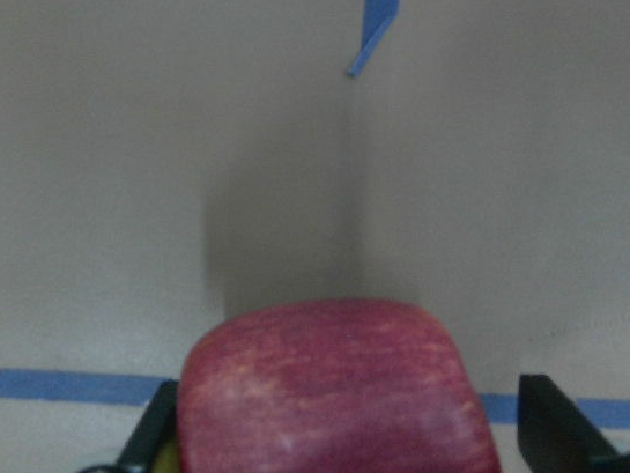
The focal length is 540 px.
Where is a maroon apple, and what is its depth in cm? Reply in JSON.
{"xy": [325, 385], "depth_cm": 11.2}
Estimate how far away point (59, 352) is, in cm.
16.6
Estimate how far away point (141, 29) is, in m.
0.154
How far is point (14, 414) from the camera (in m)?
0.169
